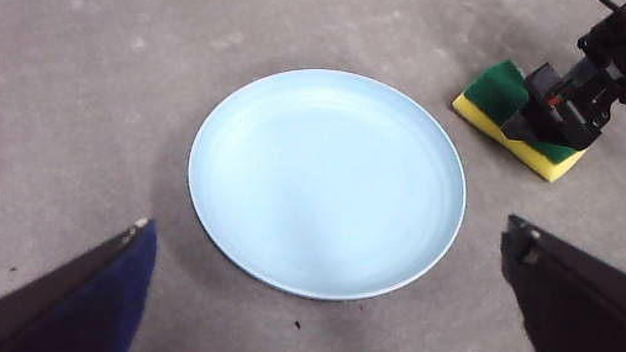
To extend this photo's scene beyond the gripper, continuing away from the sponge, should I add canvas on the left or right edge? left
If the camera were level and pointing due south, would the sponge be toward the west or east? west
